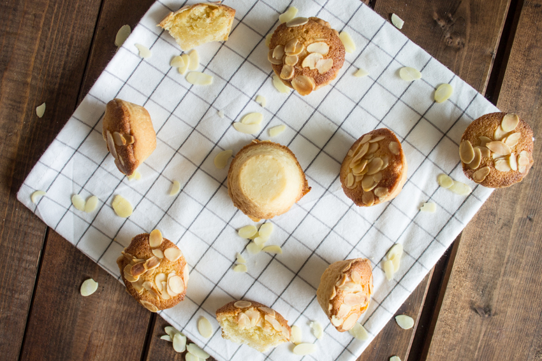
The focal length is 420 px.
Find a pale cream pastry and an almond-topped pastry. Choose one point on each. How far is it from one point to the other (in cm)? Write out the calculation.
Pale cream pastry: pixel (265, 180), depth ≈ 30.9 cm
Almond-topped pastry: pixel (153, 271), depth ≈ 32.1 cm
Offset in the image plane ≈ 11.1 cm
Depth offset = 32.1 - 30.9 = 1.2 cm
Straight-line distance = √(offset in the image plane² + depth offset²) = √(11.1² + 1.2²) = 11.2 cm
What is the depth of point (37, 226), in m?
0.35
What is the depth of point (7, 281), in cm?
35.3
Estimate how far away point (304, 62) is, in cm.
31.3
